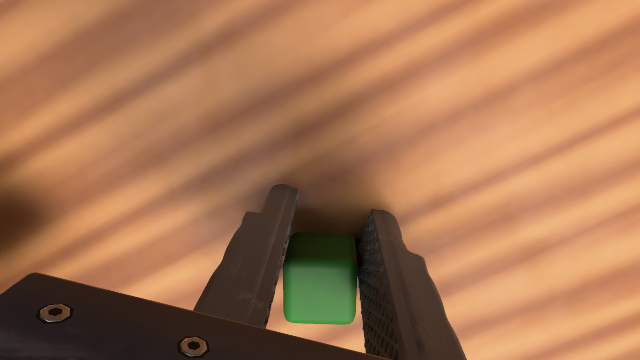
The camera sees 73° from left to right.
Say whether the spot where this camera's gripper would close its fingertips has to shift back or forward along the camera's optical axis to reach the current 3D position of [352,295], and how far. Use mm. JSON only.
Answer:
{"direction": "back", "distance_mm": 23}

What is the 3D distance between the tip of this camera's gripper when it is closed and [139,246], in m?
0.084

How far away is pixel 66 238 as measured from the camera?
19.2cm

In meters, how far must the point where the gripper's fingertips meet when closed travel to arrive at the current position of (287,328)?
0.056

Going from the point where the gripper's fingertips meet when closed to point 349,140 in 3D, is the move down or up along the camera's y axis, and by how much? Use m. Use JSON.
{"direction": "up", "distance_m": 0.034}

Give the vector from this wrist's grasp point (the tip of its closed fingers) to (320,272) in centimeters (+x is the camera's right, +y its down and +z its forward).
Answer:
(-0.3, 1.5, -2.6)

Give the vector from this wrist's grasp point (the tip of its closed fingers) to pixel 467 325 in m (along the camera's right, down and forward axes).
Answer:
(0.064, 0.048, 0.012)

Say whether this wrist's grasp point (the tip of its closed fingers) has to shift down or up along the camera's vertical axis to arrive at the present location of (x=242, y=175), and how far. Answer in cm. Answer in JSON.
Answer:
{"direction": "up", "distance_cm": 2.0}

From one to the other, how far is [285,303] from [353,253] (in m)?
0.032

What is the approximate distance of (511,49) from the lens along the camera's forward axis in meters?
0.163

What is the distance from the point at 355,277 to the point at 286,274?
26mm

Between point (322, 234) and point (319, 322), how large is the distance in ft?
0.116

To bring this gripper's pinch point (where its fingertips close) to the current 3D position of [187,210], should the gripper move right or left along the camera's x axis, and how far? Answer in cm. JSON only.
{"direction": "left", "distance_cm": 6.0}

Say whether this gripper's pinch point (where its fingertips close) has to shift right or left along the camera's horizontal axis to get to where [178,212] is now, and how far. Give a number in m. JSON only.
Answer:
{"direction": "left", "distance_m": 0.064}

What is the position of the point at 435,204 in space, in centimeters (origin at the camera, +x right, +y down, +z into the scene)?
(4.8, 1.0, 18.1)

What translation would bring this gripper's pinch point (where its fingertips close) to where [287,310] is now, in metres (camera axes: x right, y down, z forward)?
(-0.016, 0.031, -0.020)

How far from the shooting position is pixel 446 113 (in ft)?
0.559

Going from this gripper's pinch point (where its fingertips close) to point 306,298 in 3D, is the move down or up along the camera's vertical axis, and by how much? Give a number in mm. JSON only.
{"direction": "down", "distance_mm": 26}

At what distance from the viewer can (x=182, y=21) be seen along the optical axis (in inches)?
6.46

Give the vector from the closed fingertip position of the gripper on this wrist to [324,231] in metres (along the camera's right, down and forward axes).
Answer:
(-0.001, 0.004, 0.002)
